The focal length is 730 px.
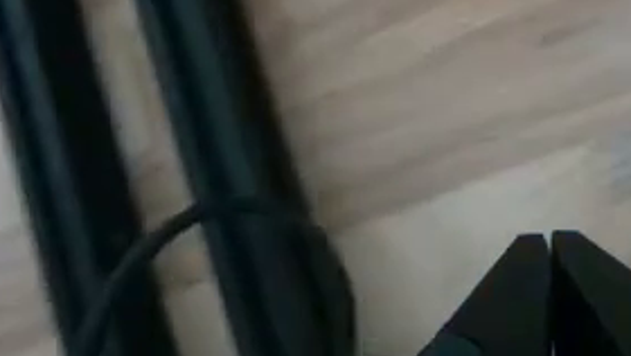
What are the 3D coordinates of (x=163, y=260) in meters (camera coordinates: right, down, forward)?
(-0.041, 0.023, 0.223)

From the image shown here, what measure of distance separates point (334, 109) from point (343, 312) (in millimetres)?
53

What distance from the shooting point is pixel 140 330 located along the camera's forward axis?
215mm

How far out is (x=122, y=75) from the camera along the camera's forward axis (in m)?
0.23

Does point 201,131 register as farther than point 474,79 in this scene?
Yes

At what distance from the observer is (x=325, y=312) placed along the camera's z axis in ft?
0.62

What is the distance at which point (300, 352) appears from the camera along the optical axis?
0.18m

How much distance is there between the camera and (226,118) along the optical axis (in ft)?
0.65

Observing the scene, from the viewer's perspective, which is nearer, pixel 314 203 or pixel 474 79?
pixel 474 79

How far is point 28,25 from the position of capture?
0.743 ft

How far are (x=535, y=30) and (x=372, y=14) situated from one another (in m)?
0.04

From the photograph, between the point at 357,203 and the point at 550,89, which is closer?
the point at 550,89

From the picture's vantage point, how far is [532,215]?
170mm

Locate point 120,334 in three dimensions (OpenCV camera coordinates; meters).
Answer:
(-0.050, 0.041, 0.212)

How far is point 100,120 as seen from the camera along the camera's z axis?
0.733 feet

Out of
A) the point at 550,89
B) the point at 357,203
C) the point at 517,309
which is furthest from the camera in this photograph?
the point at 357,203

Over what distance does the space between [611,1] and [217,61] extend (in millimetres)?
101

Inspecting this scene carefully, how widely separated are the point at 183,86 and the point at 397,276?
0.07 metres

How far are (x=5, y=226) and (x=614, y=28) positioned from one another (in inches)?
7.72

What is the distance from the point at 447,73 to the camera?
7.09 inches

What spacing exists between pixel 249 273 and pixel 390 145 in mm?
48

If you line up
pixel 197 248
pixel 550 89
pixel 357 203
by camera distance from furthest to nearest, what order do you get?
pixel 197 248, pixel 357 203, pixel 550 89

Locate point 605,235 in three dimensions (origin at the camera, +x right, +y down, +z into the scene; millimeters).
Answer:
(67, 14, 161)
